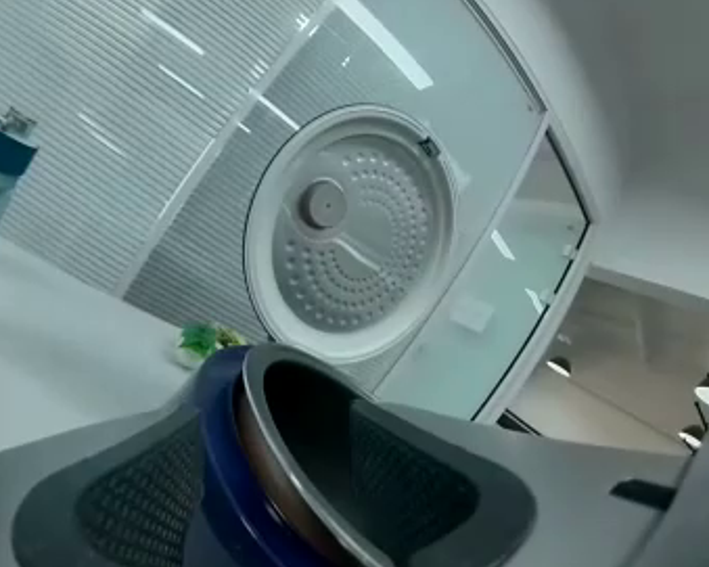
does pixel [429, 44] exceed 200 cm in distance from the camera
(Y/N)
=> N
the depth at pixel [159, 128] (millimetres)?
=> 713 mm
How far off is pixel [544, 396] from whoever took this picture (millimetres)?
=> 4833 mm
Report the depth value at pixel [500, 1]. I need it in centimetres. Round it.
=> 117 cm
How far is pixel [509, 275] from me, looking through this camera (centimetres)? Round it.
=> 188 cm
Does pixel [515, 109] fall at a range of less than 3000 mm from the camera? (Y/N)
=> Y
